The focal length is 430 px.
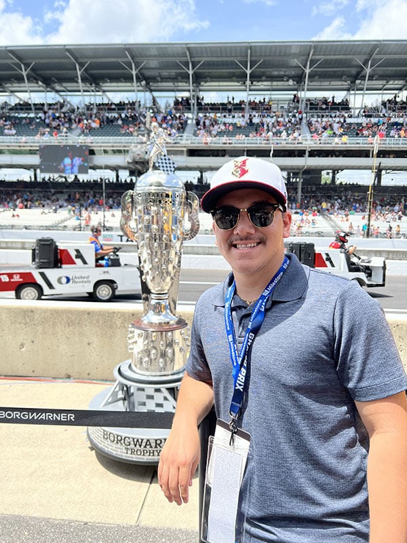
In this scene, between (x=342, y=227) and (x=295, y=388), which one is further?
(x=342, y=227)

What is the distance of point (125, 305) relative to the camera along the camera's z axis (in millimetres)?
4938

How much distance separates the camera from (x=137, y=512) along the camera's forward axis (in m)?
2.82

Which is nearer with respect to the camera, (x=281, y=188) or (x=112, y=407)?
(x=281, y=188)

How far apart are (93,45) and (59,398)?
38.1 meters

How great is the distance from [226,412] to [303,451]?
0.27 metres

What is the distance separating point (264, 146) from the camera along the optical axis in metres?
36.7

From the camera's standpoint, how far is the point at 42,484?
10.1ft

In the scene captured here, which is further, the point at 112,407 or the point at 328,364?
the point at 112,407

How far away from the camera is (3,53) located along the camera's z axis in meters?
37.8

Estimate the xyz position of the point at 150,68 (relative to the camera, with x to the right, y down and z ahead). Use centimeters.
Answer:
(-488, -1879, 4006)

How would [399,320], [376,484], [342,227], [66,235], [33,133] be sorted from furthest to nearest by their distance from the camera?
[33,133]
[342,227]
[66,235]
[399,320]
[376,484]

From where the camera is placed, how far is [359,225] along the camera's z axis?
96.6ft

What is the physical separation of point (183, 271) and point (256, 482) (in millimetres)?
15486

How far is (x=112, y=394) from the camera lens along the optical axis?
3523mm

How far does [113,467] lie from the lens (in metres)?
3.33

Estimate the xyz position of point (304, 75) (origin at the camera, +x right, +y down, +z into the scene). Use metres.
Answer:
(9.43, -18.38, 40.41)

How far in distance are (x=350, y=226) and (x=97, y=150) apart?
2363cm

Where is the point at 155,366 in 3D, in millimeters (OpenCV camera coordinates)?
(-382, 756, 3449)

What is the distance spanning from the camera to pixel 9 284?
959cm

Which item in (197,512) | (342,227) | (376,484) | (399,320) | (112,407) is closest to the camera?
(376,484)

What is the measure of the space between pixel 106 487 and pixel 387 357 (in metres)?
2.60

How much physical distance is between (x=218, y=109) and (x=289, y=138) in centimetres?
1027
